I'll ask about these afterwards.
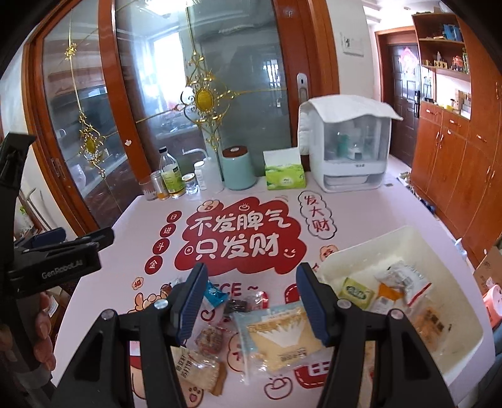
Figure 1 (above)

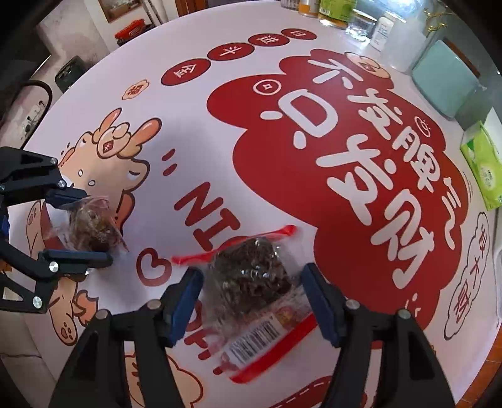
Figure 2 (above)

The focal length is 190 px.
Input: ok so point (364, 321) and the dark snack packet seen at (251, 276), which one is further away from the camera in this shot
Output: Checking point (364, 321) against the dark snack packet seen at (251, 276), the farther from the camera turns out to be the dark snack packet seen at (251, 276).
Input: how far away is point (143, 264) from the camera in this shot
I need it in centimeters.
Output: Along the camera's viewing axis, point (143, 264) is 12.4 centimeters out.
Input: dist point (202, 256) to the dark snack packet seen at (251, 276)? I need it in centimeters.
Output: The dark snack packet seen at (251, 276) lies at a distance from point (202, 256) of about 3.9 centimeters.
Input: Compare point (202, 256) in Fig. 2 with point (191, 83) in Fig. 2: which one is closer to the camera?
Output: Out of point (202, 256) in Fig. 2 and point (191, 83) in Fig. 2, closest to the camera is point (202, 256) in Fig. 2.
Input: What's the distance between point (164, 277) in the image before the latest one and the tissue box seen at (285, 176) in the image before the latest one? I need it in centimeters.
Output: The Euclidean distance from point (164, 277) in the image before the latest one to the tissue box seen at (285, 176) in the image before the latest one measures 46.4 centimeters.
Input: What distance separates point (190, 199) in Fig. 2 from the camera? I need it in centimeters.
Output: The photo places point (190, 199) in Fig. 2 at a depth of 13.5 centimeters.
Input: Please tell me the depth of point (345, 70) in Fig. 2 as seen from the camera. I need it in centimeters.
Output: Point (345, 70) in Fig. 2 appears at a camera distance of 17.3 centimeters.
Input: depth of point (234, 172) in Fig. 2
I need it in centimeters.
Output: The distance from the camera to point (234, 172) in Fig. 2 is 13.9 centimeters.
